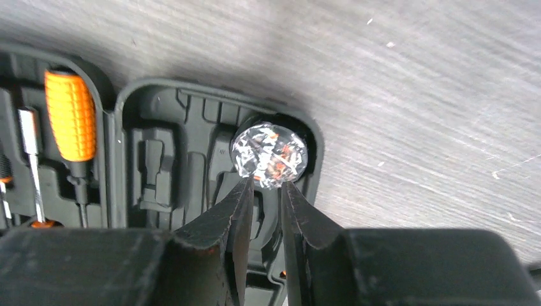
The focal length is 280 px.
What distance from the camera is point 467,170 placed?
0.23m

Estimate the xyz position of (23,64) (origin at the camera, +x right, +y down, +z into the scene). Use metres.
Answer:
(-0.170, -0.061, 0.187)

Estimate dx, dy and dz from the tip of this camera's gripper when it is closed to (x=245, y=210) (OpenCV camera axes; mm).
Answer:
(-8, 7, -32)

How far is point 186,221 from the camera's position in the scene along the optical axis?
0.23m

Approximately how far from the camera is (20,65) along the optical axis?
18.7 cm

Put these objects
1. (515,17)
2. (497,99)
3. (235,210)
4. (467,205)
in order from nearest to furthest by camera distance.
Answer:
(235,210), (515,17), (497,99), (467,205)

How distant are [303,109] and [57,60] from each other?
0.17 metres

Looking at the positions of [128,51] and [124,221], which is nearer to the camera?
[128,51]

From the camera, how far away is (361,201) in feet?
0.79

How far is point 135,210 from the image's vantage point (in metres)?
0.22

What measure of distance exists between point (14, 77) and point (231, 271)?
0.704 ft

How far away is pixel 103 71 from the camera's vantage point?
0.20m

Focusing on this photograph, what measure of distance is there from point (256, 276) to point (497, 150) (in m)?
0.23

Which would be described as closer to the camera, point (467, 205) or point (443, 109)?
point (443, 109)

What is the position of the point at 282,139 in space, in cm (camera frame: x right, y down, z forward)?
(0.7, -1.0, 18.8)

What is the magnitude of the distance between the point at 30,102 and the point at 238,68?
15.0 centimetres

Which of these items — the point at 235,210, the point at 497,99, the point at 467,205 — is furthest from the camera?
the point at 467,205

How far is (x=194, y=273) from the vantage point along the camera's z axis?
0.05 meters

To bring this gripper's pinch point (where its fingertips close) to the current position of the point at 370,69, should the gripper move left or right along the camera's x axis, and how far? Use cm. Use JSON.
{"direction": "right", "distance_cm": 7.3}

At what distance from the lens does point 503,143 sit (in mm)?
216

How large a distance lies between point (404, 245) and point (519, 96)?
0.24m

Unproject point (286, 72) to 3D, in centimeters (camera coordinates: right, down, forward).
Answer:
(1.0, -5.9, 20.0)

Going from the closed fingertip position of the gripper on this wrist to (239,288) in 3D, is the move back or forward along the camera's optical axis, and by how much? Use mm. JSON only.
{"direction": "back", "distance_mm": 46}

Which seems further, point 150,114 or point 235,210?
point 150,114

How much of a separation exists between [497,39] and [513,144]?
0.278 feet

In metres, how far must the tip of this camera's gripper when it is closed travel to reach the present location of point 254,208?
0.08

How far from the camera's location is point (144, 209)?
227 mm
